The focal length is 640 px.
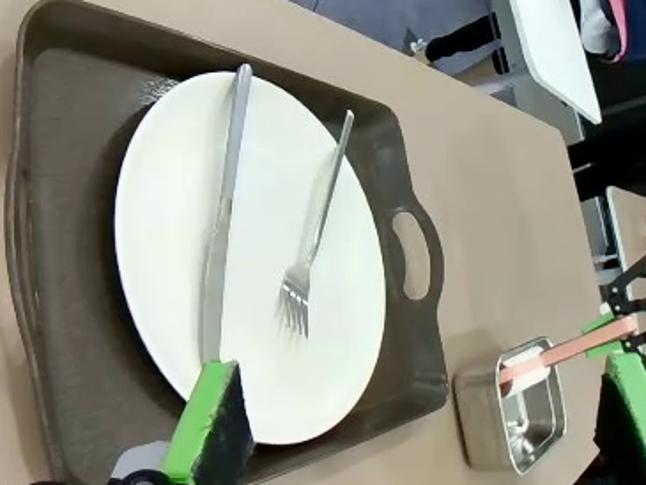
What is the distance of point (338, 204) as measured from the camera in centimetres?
51.6

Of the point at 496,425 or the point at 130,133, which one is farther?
the point at 496,425

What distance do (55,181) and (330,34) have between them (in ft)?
1.121

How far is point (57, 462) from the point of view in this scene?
0.974ft

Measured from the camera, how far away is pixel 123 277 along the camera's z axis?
0.343 m

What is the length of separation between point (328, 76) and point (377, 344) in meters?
0.248

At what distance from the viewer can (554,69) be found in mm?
1296

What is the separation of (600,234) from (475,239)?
1661 millimetres

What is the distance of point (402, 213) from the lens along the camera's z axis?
2.066ft

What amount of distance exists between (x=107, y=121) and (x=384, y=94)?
1.150 ft

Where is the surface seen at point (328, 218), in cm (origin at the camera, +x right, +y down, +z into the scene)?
(0.4, -1.9, 50.5)

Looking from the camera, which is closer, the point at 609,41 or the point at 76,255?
the point at 76,255

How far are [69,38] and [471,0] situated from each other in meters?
3.307

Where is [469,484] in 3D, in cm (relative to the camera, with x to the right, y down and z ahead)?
(14.4, 25.1, 62.0)

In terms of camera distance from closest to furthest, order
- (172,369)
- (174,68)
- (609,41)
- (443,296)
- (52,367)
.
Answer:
(52,367)
(172,369)
(174,68)
(443,296)
(609,41)

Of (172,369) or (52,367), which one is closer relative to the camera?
(52,367)

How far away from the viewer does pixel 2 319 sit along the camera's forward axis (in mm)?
303

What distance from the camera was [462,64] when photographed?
2.552 metres

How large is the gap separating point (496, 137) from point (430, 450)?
0.485 metres

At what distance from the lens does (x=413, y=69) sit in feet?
2.357

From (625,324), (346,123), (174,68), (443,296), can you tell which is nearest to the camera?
(174,68)

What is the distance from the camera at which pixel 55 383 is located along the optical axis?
0.315m

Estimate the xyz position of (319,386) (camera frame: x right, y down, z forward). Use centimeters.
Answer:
(-0.4, 10.2, 45.0)
